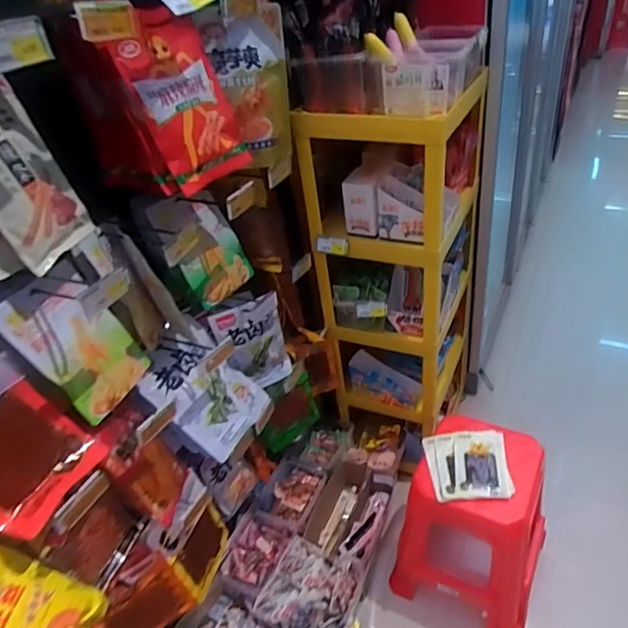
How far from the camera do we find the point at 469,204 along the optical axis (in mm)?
1439

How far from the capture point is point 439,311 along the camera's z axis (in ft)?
4.232

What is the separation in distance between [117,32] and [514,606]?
4.823 feet

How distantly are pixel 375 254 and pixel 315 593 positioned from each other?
34.69 inches

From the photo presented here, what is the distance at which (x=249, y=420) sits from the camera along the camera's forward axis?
114.5 centimetres

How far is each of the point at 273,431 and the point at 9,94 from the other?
38.63 inches

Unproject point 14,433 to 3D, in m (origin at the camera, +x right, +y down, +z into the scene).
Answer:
(-0.440, 0.183, 0.766)

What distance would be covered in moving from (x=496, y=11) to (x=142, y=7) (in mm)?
854

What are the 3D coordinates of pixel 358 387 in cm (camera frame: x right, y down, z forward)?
(15.7, 25.6, 160.2)

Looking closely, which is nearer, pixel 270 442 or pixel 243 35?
pixel 243 35

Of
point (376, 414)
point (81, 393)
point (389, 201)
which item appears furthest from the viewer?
point (376, 414)

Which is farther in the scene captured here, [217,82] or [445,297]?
[445,297]

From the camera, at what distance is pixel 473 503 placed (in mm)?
1077

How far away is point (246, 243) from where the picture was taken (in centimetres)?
117.9

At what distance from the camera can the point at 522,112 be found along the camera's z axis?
1910 millimetres

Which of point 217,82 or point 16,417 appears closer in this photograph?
point 16,417

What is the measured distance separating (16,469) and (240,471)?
570 mm

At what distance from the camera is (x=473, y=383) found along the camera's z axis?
6.482 feet

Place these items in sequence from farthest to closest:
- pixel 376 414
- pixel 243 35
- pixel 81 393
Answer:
pixel 376 414 → pixel 243 35 → pixel 81 393

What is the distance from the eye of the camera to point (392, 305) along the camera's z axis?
145.3cm

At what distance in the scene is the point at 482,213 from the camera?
1528 millimetres

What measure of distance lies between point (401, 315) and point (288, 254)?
36.4cm

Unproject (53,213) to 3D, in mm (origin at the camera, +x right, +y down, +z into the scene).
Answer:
(-384, -145, 790)
